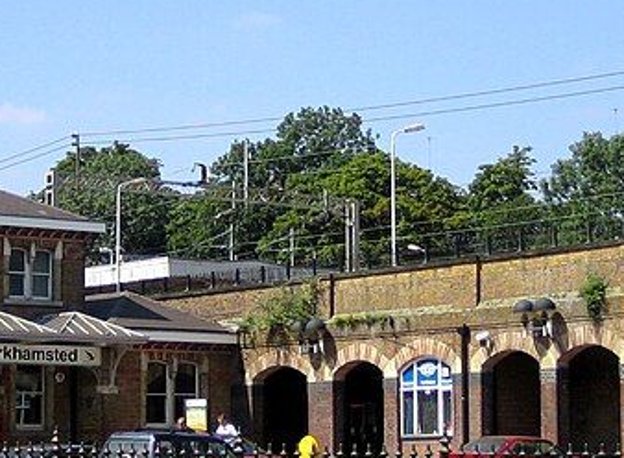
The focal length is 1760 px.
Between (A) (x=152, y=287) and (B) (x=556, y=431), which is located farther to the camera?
(A) (x=152, y=287)

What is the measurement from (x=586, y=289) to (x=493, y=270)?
10.9 feet

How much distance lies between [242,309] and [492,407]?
964 centimetres

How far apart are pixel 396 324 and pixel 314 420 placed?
3811mm

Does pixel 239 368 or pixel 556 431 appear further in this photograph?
pixel 239 368

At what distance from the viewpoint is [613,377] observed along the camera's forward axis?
1760 inches

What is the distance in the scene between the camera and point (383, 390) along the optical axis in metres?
48.5

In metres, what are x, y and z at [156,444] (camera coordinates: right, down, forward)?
(-2.58, 3.56, 28.94)

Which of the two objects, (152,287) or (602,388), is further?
(152,287)

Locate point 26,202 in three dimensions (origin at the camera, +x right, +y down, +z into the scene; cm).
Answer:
(-795, -75, 4885)

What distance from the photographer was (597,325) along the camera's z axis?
40764 mm

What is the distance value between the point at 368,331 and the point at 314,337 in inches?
72.6

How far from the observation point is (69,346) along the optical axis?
1761 inches

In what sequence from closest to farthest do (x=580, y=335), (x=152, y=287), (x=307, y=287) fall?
(x=580, y=335) → (x=307, y=287) → (x=152, y=287)

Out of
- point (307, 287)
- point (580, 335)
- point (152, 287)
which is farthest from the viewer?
point (152, 287)

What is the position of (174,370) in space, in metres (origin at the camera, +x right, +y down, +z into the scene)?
(-3.84, 3.95, 49.04)

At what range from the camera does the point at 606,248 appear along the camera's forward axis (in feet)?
134

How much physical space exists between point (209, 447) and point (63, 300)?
20604 millimetres

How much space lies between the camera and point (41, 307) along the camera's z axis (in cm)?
4752

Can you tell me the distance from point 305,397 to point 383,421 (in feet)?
15.2

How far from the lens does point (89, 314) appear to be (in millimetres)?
47640

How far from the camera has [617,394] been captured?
44664mm

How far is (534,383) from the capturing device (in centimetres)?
4648
